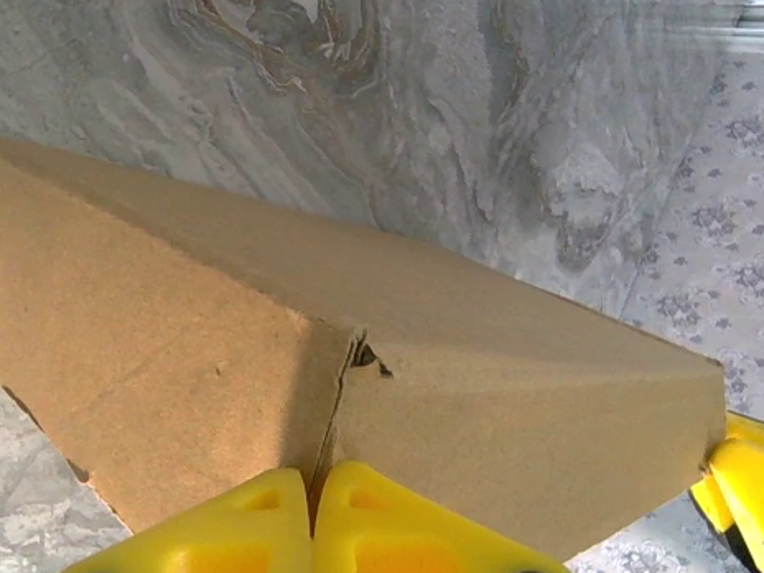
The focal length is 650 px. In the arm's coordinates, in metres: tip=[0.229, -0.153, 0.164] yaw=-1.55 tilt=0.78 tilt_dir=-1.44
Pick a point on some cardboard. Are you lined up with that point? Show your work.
Cardboard: at (195, 336)
Where the gripper would land if it went straight down: (219, 444)
Offset right in the picture ≈ 0.001 m
Offset up in the picture ≈ 0.017 m
Picture right, in the arm's axes = (cos(yaw), sin(yaw)) = (cos(-1.55), sin(-1.55)) = (0.021, -1.000)
Picture up, in the arm's axes = (-sin(yaw), cos(yaw)) = (1.000, 0.021)
Move = offset right × picture right + offset up × picture up = 0.001 × (0.021, -1.000) + 0.017 × (1.000, 0.021) = (0.017, -0.001) m
Goal = tip + move = (0.229, -0.153) + (0.017, -0.001) = (0.246, -0.154) m
Distance to move = √(0.017² + (-0.001)²) = 0.017 m
Lined up (within 0.02 m)? 0.017 < 0.02, so yes
